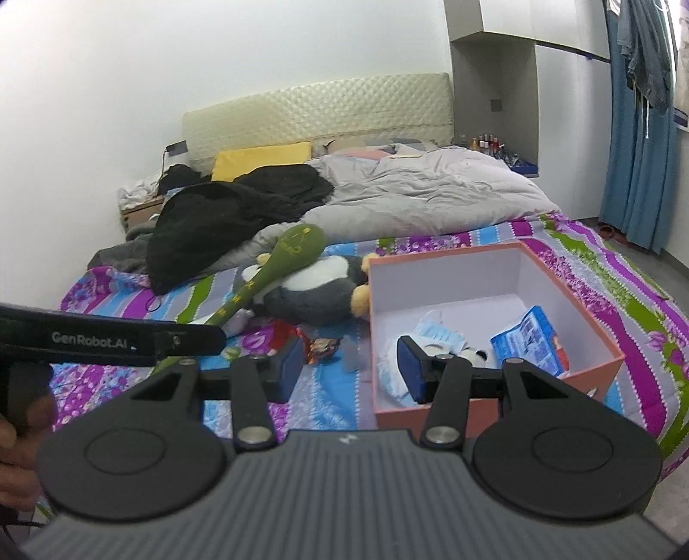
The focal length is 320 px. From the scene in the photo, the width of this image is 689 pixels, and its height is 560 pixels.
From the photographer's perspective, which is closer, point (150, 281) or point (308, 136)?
point (150, 281)

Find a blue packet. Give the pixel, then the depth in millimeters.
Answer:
(528, 340), 409 millimeters

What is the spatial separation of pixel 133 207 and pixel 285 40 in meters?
1.487

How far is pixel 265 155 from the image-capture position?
73.03 inches

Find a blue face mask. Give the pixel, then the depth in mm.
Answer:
(439, 334), 514 mm

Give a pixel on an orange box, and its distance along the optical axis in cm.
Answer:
(601,340), 30.9 cm

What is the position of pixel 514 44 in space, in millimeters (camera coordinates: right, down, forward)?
(1038, -1407, 1441)

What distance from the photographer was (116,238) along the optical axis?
5.518 feet

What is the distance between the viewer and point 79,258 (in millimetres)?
1329

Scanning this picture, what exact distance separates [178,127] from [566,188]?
9.017 feet

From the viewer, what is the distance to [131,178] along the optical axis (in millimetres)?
1794

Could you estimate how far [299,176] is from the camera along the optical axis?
3.754 feet

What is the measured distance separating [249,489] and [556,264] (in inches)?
31.49

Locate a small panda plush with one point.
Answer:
(474, 356)

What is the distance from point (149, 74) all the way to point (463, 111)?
2.279 m

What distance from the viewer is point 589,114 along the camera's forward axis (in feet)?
4.900

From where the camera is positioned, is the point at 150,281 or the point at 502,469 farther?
the point at 150,281

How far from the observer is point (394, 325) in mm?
583

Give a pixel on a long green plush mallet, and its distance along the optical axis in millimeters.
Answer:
(276,269), 598 millimeters

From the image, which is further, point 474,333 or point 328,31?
point 328,31

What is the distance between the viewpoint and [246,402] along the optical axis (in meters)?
0.075

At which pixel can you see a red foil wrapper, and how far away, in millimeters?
(317, 345), 536 millimeters

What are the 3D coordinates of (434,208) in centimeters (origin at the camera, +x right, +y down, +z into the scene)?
(24.0, -16.9, 86.7)
